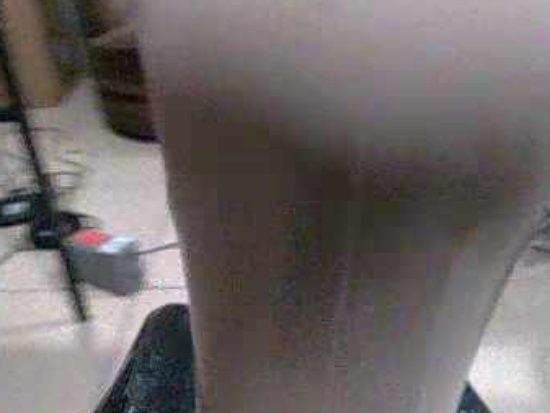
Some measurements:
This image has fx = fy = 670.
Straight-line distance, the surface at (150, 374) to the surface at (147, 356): 3 mm.
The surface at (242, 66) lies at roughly 47 mm from the camera.
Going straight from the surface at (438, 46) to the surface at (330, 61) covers 7 mm.
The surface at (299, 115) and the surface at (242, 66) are 5 mm apart.
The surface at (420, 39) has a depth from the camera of 46 mm.
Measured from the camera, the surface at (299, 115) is 47 mm away.
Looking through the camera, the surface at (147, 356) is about 64 mm away.
